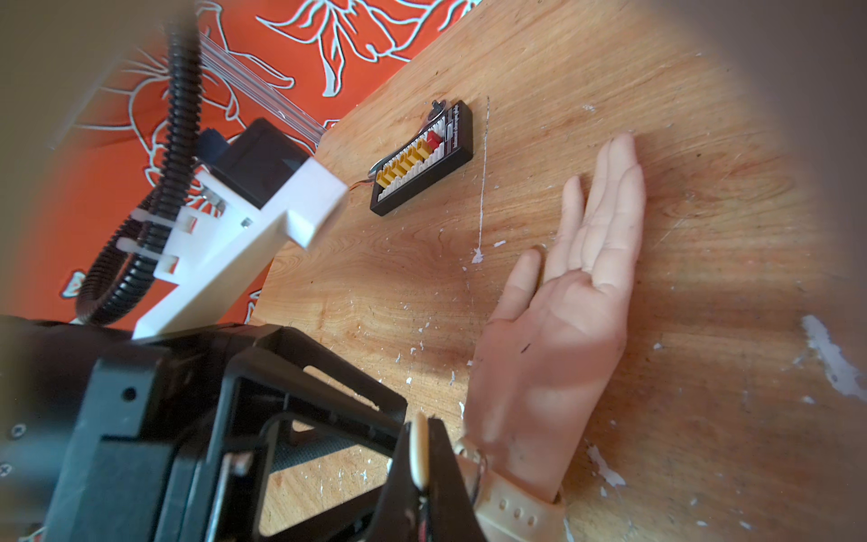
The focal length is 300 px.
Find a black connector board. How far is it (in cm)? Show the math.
Position in the image: (438, 151)
Edges: (371, 210), (472, 122)
Span in the image = √((472 - 371)² + (210 - 122)²) = 134 px
Physical span ≈ 14.7 cm
Distance from the camera = focal length × physical span / span in the image = 300 × 14.7 / 134 = 32.9 cm
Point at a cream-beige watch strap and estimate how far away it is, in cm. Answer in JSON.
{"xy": [513, 516], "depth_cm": 11.1}
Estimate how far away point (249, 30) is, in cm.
60.7
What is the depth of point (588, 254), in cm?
15.1
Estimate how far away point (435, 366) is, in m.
0.233
